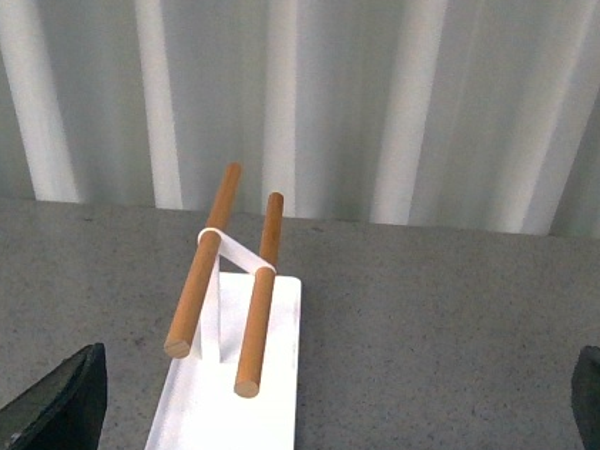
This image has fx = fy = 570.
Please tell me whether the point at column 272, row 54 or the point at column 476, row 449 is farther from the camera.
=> the point at column 272, row 54
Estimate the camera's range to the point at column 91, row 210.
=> roughly 72 cm
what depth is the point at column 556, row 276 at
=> roughly 65 cm
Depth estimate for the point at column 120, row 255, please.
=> roughly 63 cm
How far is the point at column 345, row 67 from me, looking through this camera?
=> roughly 64 cm
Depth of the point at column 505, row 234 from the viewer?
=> roughly 74 cm
